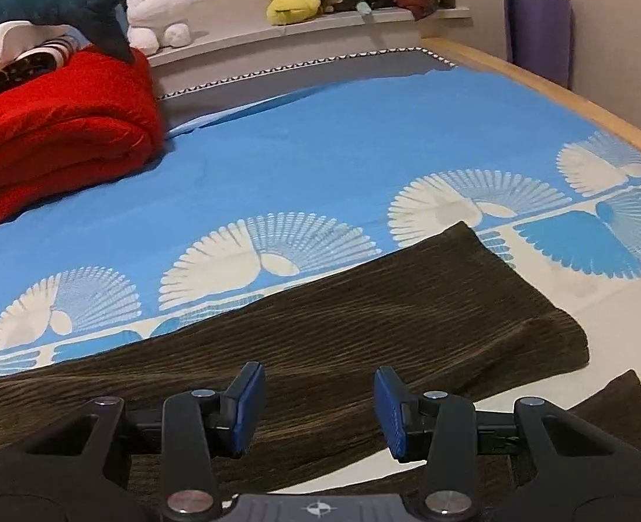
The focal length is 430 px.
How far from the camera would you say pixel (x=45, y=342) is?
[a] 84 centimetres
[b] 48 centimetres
[b] 48 centimetres
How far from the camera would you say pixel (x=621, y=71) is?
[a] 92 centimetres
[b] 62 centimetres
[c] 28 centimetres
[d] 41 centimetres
[a] 92 centimetres
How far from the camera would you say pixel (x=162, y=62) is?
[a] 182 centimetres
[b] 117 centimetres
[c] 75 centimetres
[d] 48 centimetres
[b] 117 centimetres
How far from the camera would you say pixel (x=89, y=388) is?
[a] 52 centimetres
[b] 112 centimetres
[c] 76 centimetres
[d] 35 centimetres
[d] 35 centimetres
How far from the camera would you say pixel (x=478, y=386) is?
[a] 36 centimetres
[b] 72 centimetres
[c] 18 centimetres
[a] 36 centimetres
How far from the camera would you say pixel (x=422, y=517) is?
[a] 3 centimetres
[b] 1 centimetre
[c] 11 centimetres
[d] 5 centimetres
[d] 5 centimetres
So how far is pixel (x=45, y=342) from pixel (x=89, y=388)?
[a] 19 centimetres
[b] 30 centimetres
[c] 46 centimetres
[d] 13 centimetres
[a] 19 centimetres
